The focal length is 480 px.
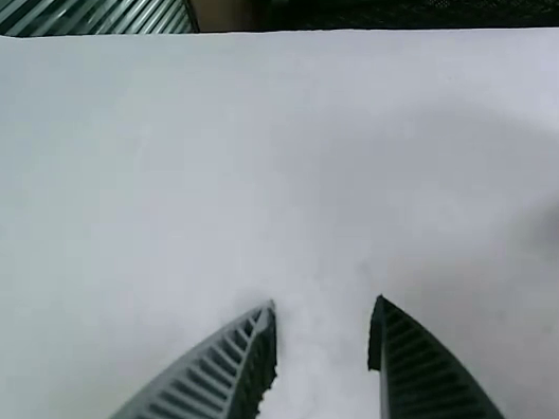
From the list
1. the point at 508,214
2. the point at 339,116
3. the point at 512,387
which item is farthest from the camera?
the point at 339,116

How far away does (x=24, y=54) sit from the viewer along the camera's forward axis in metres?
0.421

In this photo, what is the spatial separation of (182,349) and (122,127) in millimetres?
180

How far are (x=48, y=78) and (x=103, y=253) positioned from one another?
0.199 meters

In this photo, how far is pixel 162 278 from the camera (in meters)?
0.254

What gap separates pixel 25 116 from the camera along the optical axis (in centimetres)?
36.3

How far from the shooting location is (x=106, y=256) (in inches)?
10.56

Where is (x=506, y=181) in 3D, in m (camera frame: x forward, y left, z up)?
(0.264, -0.126, 0.016)

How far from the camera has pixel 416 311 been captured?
223 mm

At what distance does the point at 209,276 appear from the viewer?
25.1 centimetres

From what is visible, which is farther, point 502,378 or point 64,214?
point 64,214

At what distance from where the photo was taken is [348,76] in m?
0.348

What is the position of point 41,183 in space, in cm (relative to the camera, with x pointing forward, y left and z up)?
(31.3, 15.1, 1.6)

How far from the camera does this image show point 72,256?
0.271 metres

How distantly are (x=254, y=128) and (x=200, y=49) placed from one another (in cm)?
11.5

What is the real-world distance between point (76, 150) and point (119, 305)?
0.133 metres

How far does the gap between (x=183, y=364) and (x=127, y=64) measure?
13.39 inches

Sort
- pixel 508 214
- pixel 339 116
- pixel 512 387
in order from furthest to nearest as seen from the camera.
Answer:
pixel 339 116, pixel 508 214, pixel 512 387

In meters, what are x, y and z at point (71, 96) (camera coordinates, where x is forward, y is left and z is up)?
(0.373, 0.158, 0.086)

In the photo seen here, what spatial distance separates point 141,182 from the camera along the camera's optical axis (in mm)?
303

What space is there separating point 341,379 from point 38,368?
143mm

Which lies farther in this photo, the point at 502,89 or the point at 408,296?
the point at 502,89

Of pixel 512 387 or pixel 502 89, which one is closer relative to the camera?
pixel 512 387
